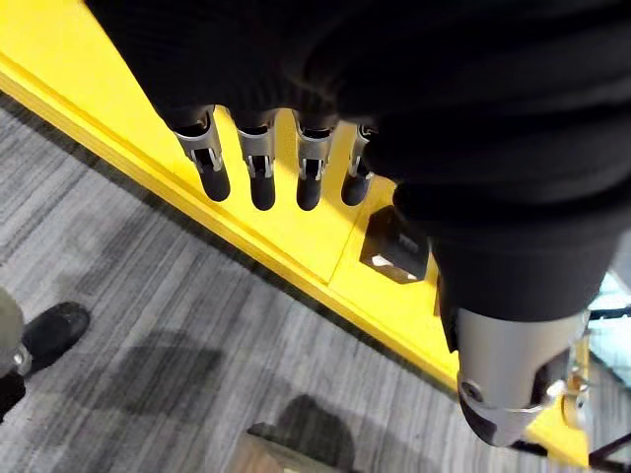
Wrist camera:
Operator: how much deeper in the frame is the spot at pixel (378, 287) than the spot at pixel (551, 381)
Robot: Approximately 0.396 m.
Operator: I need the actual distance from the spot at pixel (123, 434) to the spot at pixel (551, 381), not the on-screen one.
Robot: Approximately 0.614 m.
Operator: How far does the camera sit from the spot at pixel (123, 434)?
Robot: Approximately 0.488 m.
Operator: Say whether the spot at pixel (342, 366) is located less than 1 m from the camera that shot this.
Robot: Yes.
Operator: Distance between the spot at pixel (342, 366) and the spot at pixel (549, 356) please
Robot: Approximately 0.656 m.
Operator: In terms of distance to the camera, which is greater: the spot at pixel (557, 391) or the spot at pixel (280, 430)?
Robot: The spot at pixel (280, 430).
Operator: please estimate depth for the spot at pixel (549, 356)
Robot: Approximately 0.094 m.
